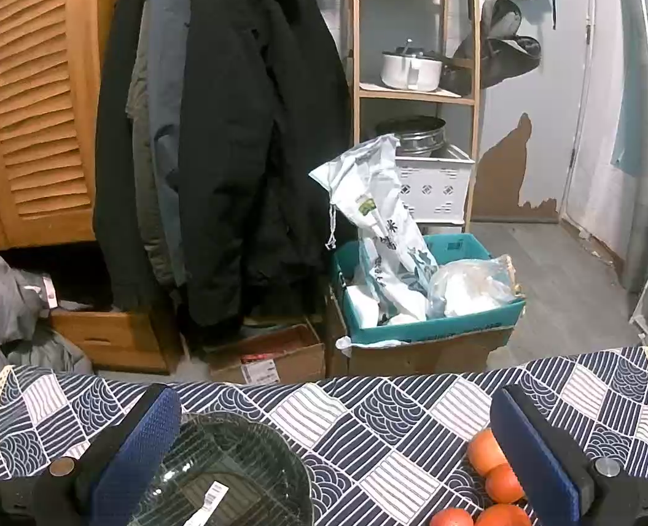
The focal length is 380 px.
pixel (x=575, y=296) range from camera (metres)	1.261
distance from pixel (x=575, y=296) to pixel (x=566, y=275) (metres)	0.152
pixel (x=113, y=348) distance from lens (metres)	0.872
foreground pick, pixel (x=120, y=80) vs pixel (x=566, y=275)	pixel (x=120, y=80)
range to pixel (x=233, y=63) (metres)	0.533
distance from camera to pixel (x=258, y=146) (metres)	0.593
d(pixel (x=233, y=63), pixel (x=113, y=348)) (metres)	0.761
